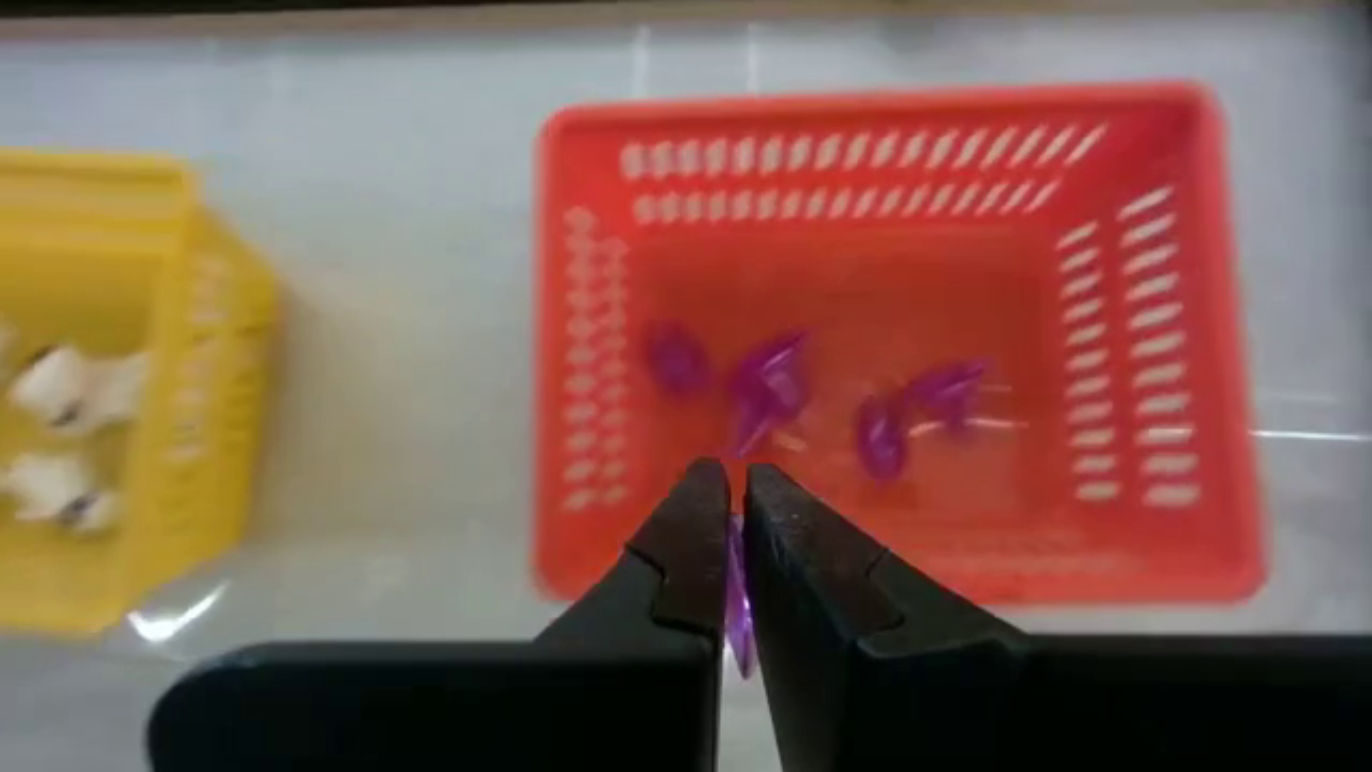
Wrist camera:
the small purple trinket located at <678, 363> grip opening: 0.018m.
